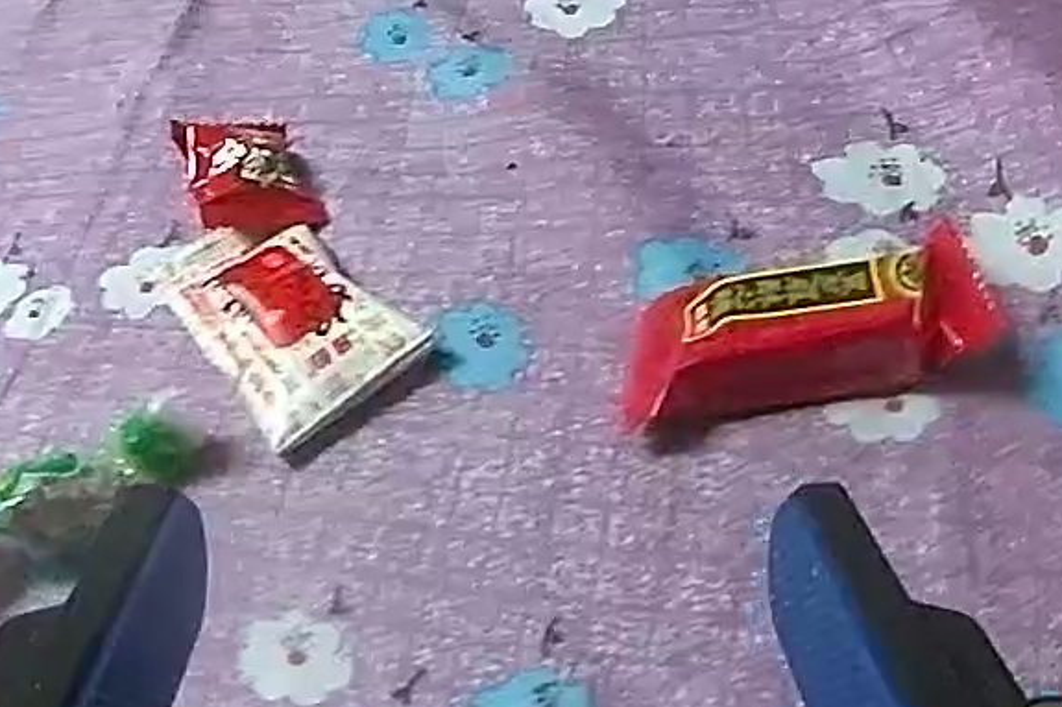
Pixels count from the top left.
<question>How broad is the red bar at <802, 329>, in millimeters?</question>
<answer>26</answer>
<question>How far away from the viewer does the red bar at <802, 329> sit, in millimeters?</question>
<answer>191</answer>
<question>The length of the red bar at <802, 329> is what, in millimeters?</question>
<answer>69</answer>
